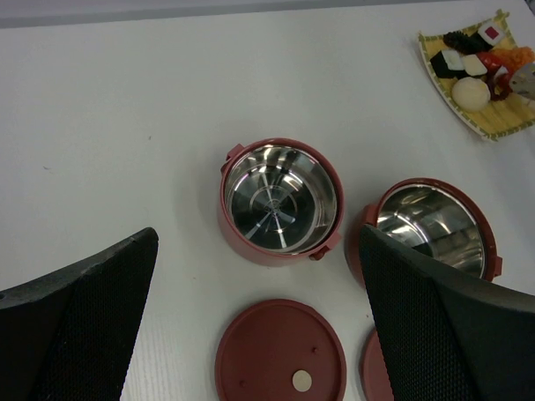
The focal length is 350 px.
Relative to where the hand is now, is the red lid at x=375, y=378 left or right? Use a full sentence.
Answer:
To line up with the red lid at x=375, y=378, the gripper must shift right.
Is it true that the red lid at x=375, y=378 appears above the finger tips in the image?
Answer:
No.
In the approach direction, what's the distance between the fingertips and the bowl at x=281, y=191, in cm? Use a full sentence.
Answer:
Moving straight along its axis, the tool tip reaches the level of the bowl at x=281, y=191 after 20.1 centimetres.
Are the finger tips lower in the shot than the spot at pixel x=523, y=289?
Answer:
No.
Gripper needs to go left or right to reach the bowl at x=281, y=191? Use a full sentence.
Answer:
To reach the bowl at x=281, y=191, the hand has to go right.
